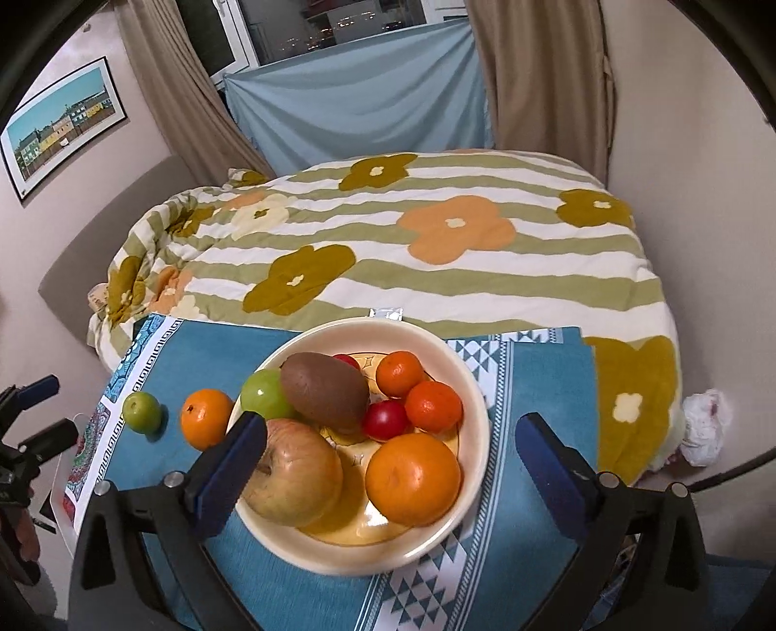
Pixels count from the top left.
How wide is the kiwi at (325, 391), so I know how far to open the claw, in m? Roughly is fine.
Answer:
about 0.05 m
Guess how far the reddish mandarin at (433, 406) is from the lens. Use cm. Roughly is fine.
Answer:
about 19 cm
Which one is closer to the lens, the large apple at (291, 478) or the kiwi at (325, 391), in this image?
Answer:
the large apple
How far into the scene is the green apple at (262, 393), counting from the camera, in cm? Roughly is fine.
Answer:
about 20 cm
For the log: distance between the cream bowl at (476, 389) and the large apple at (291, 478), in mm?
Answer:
about 129 mm
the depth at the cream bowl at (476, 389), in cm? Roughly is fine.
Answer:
about 19 cm
